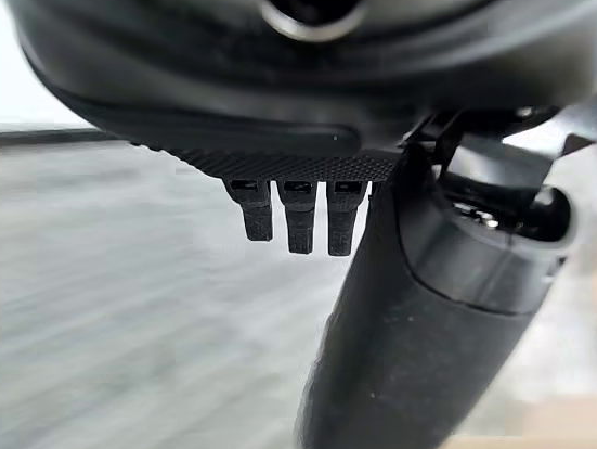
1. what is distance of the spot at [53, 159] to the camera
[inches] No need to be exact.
Roughly 24 inches
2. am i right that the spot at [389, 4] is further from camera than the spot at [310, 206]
No
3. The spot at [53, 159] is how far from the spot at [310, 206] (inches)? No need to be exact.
Roughly 25 inches
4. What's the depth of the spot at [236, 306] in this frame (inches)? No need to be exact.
Roughly 26 inches
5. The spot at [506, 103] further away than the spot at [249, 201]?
No
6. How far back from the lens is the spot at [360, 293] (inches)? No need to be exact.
Roughly 3 inches
